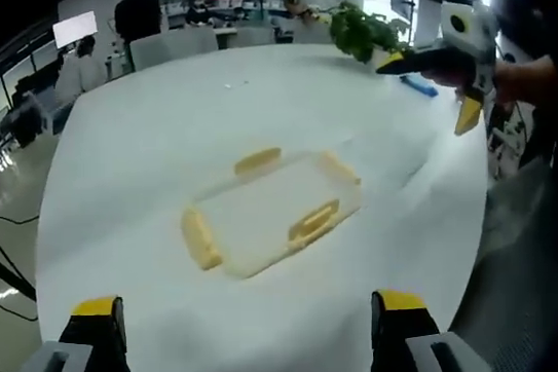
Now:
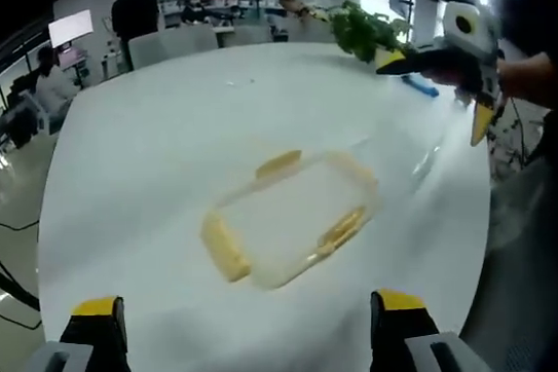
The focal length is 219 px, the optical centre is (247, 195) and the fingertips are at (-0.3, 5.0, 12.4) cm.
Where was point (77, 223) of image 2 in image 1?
[72, 216]
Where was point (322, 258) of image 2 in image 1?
[293, 252]
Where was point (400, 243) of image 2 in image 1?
[381, 240]
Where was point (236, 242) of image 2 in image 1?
[210, 234]
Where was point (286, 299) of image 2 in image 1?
[256, 290]
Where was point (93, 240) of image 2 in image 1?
[84, 232]
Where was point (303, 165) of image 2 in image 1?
[284, 163]
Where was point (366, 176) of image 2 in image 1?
[347, 174]
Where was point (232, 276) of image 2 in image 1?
[204, 265]
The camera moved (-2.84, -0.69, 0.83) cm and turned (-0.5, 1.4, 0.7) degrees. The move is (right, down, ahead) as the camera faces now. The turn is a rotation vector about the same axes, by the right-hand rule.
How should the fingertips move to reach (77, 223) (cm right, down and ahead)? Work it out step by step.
In image 1: (72, 216)
Lens distortion: too large to triangulate
Estimated depth ≈ 21.2 cm
Right of the camera ≈ -21.5 cm
Down from the camera ≈ 3.5 cm
From the fingertips = (right, down, depth) - fingertips = (-21.5, 3.5, 21.2) - (-0.3, 5.0, 12.4) = (-21.2, -1.5, 8.8) cm
Between the fingers? no
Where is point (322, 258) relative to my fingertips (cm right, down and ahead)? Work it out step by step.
In image 1: (293, 252)
Lens distortion: too large to triangulate
Estimated depth ≈ 18.2 cm
Right of the camera ≈ 6.6 cm
Down from the camera ≈ 5.6 cm
From the fingertips = (right, down, depth) - fingertips = (6.6, 5.6, 18.2) - (-0.3, 5.0, 12.4) = (6.9, 0.6, 5.8) cm
Between the fingers? no
